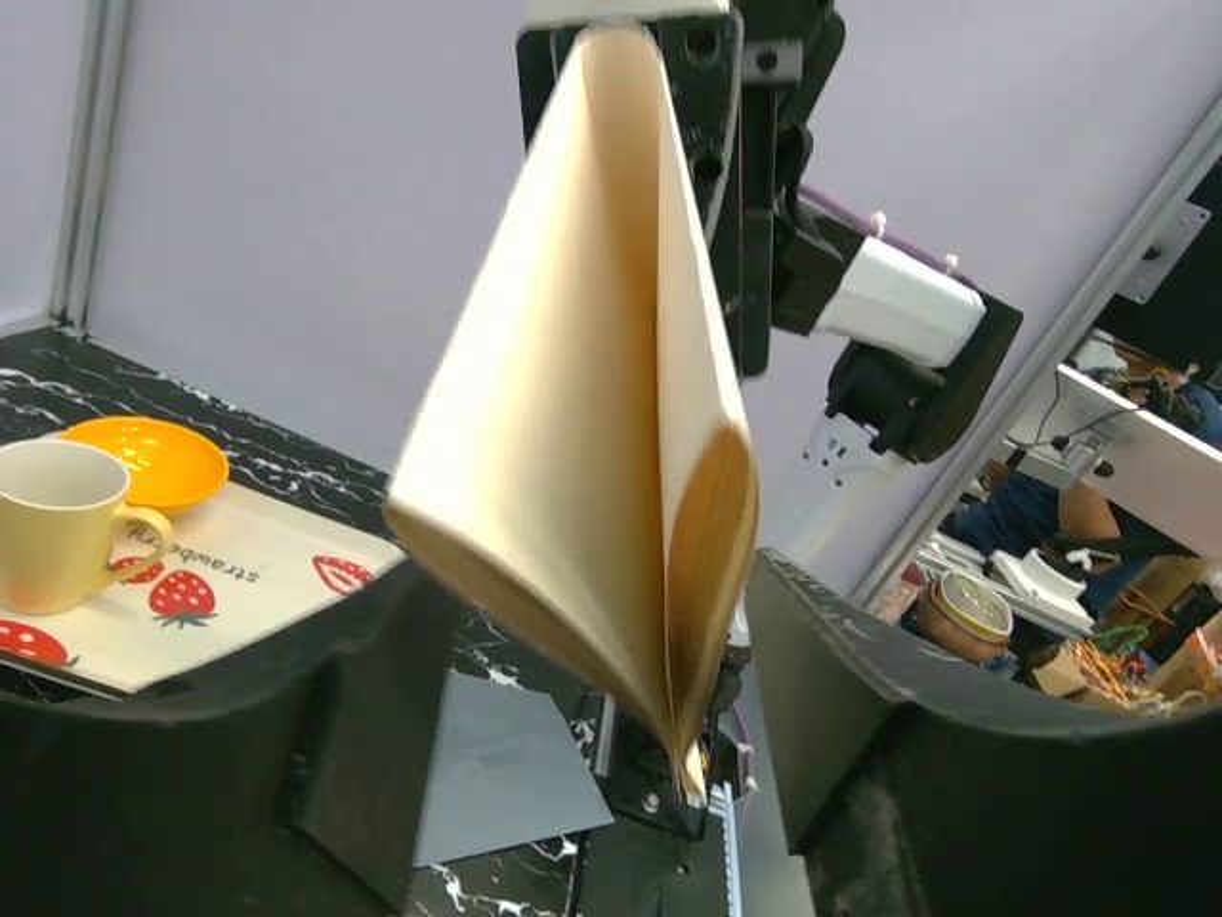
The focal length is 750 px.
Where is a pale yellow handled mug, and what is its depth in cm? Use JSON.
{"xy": [65, 511], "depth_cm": 46.7}
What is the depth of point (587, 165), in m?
0.11
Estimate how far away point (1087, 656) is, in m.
3.12
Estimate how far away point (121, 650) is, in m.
0.52
